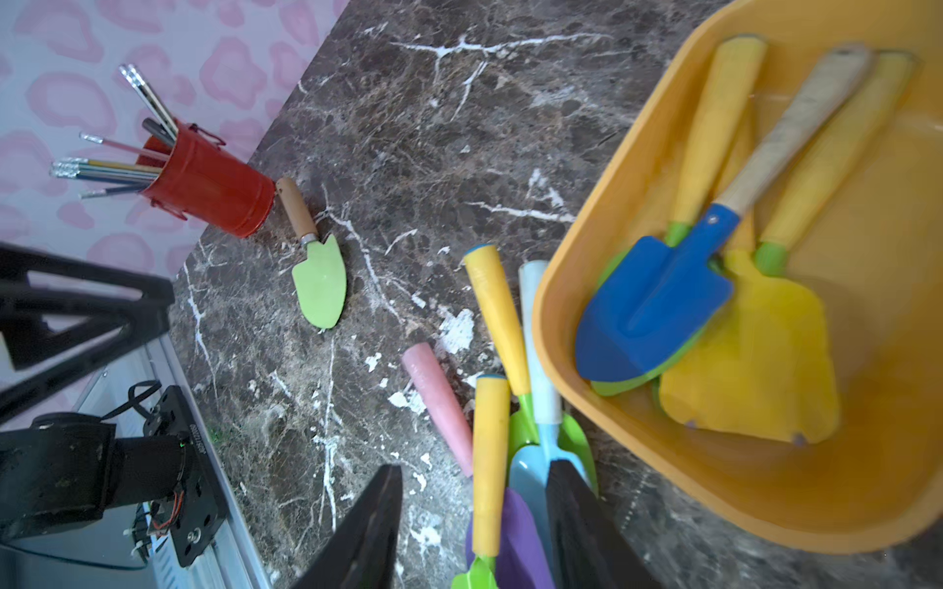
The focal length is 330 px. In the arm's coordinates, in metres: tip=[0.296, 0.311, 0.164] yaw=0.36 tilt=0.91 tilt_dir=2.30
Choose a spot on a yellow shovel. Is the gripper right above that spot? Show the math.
Yellow shovel: pixel (756, 366)
Going straight down, the gripper lands at: (555, 456)
Gap right in the image ≈ 0.108 m
Gap up in the image ≈ 0.043 m
Image right, in the arm's axes = (cos(yaw), sin(yaw)) = (cos(0.36), sin(0.36)) = (0.936, 0.352)
Image up, in the arm's axes = (-sin(yaw), cos(yaw)) = (-0.352, 0.936)
Move = gap right · image right + gap up · image up = 0.108 · (0.936, 0.352) + 0.043 · (-0.352, 0.936) = (0.086, 0.078) m
Goal = tip + move = (0.296, 0.311) + (0.086, 0.078) = (0.382, 0.389) m
Length of the move = √(0.086² + 0.078²) = 0.116 m
Lined up (within 0.02 m)? 0.116 ≥ 0.02, so no
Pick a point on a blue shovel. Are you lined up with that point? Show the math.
Blue shovel: pixel (659, 305)
Going straight down, the gripper lands at: (555, 456)
Gap right in the image ≈ 0.070 m
Gap up in the image ≈ 0.081 m
Image right, in the arm's axes = (cos(yaw), sin(yaw)) = (cos(0.36), sin(0.36)) = (0.936, 0.352)
Image up, in the arm's axes = (-sin(yaw), cos(yaw)) = (-0.352, 0.936)
Move = gap right · image right + gap up · image up = 0.070 · (0.936, 0.352) + 0.081 · (-0.352, 0.936) = (0.037, 0.100) m
Goal = tip + move = (0.296, 0.311) + (0.037, 0.100) = (0.333, 0.411) m
Length of the move = √(0.037² + 0.100²) = 0.107 m
Lined up (within 0.02 m)? 0.107 ≥ 0.02, so no
